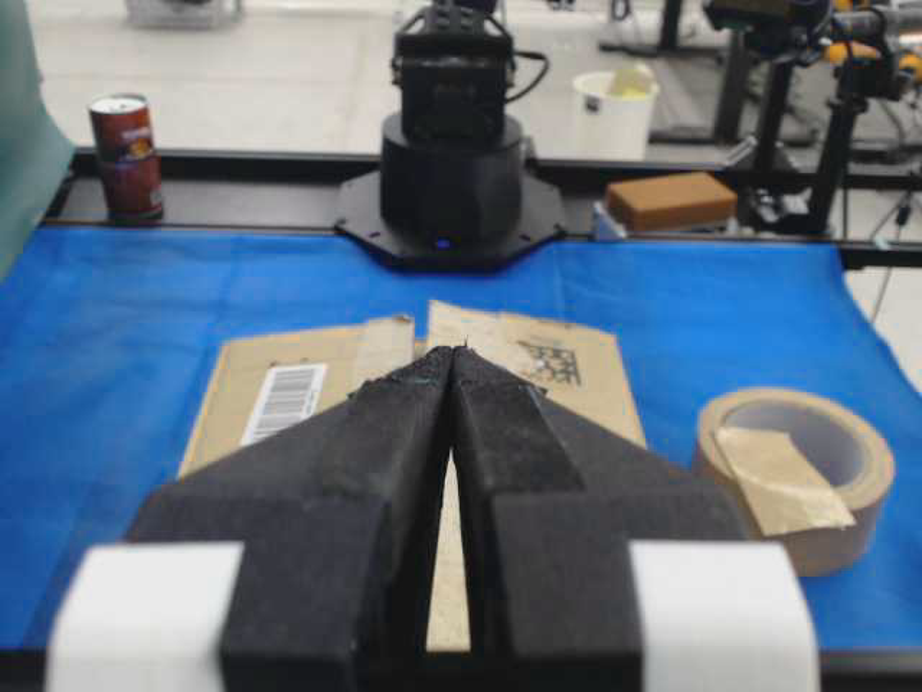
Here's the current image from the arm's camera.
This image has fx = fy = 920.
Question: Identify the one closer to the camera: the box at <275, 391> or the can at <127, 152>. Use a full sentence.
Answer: Weighing the box at <275, 391> against the can at <127, 152> for camera distance, the nearer is the box.

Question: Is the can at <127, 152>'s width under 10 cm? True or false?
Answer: True

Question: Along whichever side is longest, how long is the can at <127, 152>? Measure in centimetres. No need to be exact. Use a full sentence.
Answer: Judging from the image, the can at <127, 152> is about 12 cm long.

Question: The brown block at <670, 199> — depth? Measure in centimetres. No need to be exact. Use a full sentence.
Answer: From the viewpoint of this photo, the brown block at <670, 199> is 82 cm away.

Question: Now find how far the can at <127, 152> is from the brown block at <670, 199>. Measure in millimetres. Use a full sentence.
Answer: distance from the brown block at <670, 199> to the can at <127, 152> is roughly 486 mm

